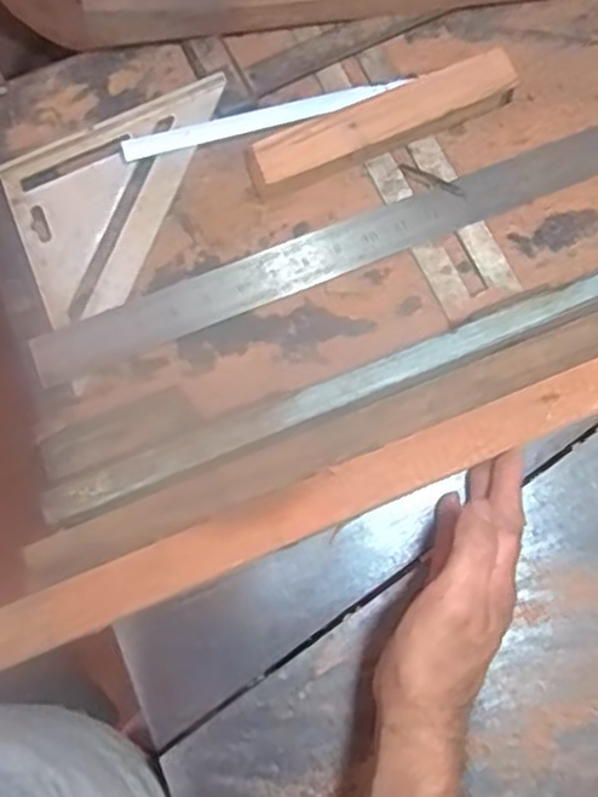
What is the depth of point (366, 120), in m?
0.586
